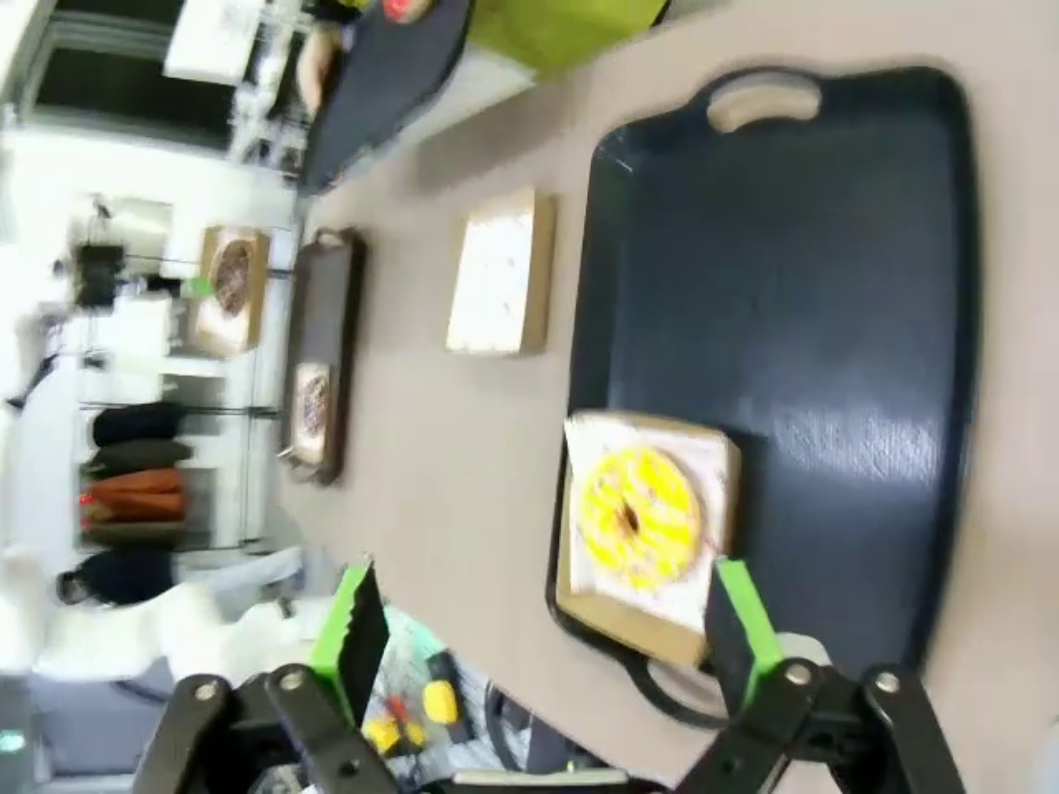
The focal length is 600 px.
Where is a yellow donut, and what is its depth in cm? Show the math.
Position in the image: (641, 513)
Opposite edges: (618, 452), (662, 583)
Span in the image = sqrt((662 - 618)**2 + (583 - 452)**2) = 138 px
Real span ~ 9.0 cm
Distance = focal length * real span / span in the image = 600 * 9.0 / 138 = 39.1 cm
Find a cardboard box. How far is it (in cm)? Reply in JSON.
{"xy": [225, 323], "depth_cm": 61.9}
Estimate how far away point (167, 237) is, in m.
3.672
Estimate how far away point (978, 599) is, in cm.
24.3
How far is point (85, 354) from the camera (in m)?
3.325
